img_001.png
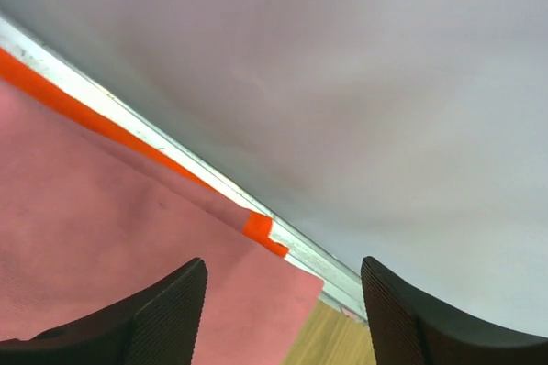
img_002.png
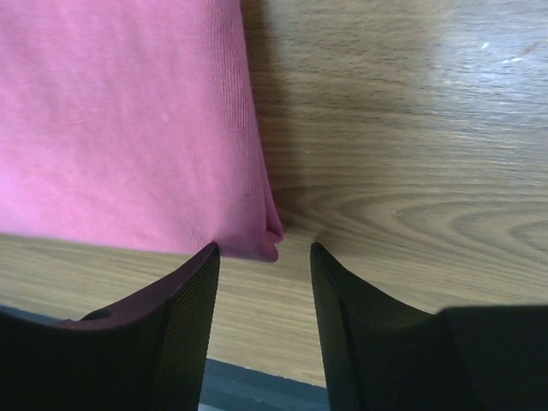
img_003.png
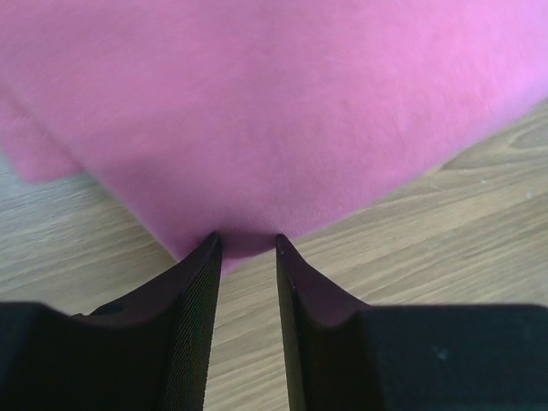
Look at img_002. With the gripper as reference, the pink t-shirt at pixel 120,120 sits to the left.
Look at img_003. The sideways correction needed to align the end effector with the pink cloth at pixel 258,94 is 5 millimeters to the right.
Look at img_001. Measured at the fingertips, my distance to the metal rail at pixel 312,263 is 141 millimeters.
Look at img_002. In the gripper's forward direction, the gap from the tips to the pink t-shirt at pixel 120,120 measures 17 millimeters.
